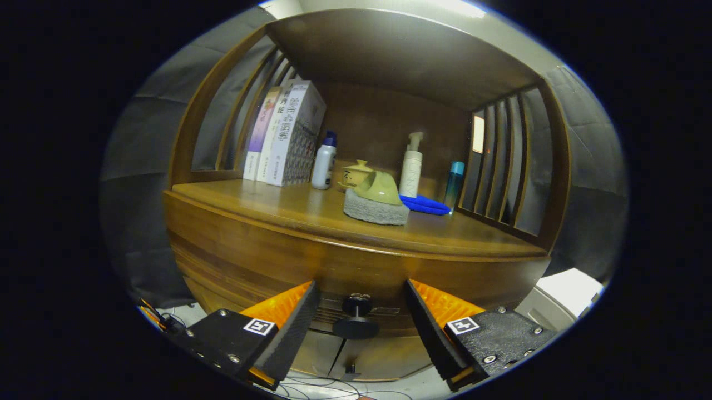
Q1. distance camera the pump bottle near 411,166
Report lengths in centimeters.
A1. 39 centimeters

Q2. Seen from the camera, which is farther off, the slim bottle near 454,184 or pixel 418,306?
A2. the slim bottle near 454,184

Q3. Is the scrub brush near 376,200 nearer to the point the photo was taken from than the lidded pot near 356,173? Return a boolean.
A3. true

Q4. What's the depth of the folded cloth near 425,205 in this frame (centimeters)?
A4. 33 centimeters

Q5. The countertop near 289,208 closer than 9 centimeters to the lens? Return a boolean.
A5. false

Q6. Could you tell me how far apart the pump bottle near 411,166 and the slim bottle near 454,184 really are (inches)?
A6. 4 inches

